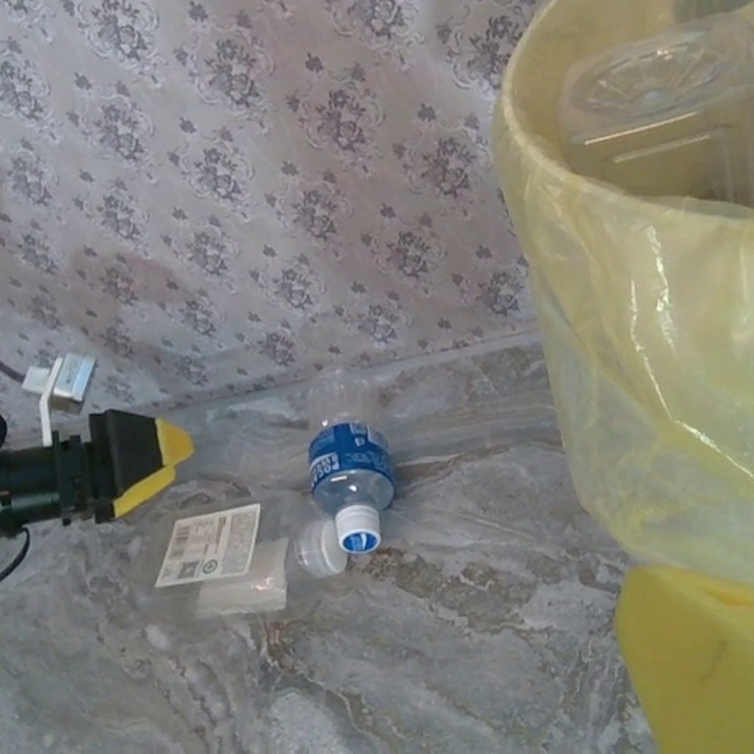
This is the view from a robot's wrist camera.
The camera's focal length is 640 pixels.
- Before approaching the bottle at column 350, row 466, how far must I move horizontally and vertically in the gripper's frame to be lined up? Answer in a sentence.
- Aligning the claw with the bottle at column 350, row 466 in the gripper's frame takes 1.6 inches to the right and 7.7 inches down.
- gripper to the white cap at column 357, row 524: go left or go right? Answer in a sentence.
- Pretty sure it's right.
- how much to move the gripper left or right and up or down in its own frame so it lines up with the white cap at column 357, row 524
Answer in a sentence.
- Go 1.7 inches to the right and 8.7 inches down.
